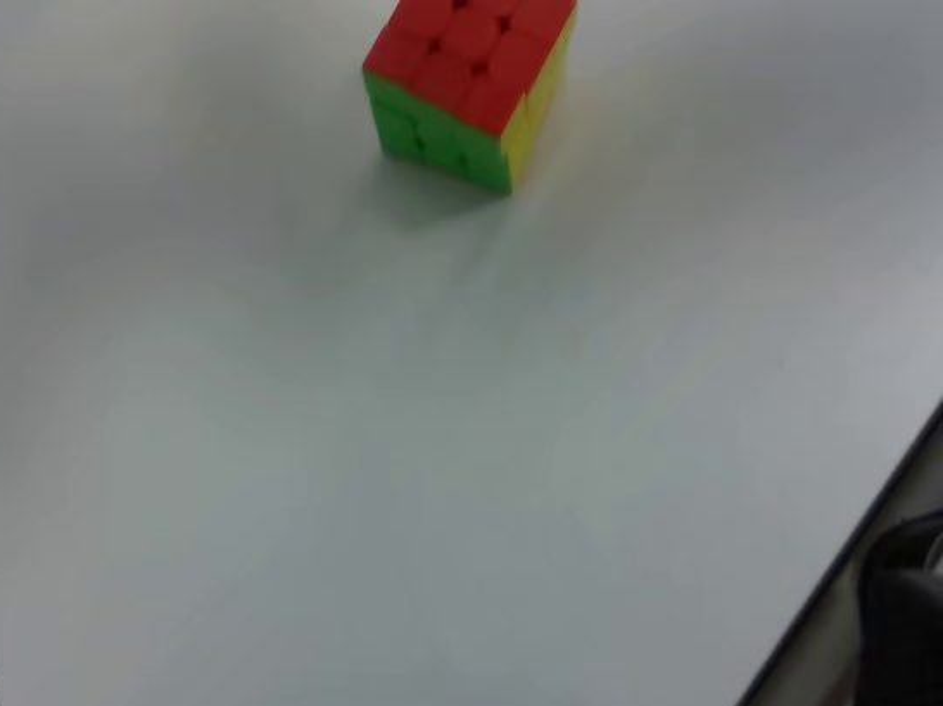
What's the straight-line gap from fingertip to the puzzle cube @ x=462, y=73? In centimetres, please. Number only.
28.1
